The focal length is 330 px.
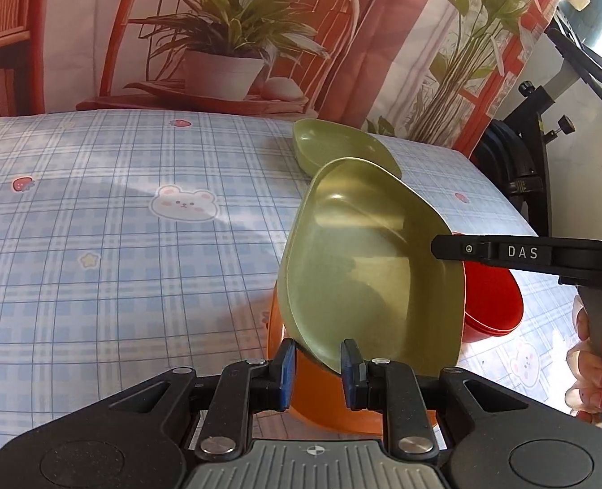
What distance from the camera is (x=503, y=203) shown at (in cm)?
56.8

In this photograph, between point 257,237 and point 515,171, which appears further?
point 515,171

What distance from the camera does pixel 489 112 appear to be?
743 mm

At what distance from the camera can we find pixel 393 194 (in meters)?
0.216

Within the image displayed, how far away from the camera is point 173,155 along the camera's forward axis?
35.5cm

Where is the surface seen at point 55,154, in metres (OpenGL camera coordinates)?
(-0.282, 0.108, -0.299)

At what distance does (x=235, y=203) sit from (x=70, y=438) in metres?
0.291

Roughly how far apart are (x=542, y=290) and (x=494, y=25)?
58.2 cm

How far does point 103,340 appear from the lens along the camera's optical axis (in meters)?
0.193

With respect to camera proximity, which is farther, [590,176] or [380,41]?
[590,176]

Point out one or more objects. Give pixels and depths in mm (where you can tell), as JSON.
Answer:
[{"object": "exercise bike", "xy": [533, 147], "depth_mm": 754}, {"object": "large green bowl", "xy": [368, 269], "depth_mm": 200}, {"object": "orange bowl", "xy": [318, 394]}]

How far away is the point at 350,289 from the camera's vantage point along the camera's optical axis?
18.8 cm

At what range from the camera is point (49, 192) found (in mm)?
261

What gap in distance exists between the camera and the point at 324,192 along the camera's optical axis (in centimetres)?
20.3

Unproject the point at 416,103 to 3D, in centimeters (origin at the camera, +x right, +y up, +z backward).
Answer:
(25.8, 32.4, -68.3)

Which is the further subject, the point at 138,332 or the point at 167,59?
the point at 167,59

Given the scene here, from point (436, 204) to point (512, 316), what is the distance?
23.0 cm

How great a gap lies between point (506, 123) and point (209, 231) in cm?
95.1
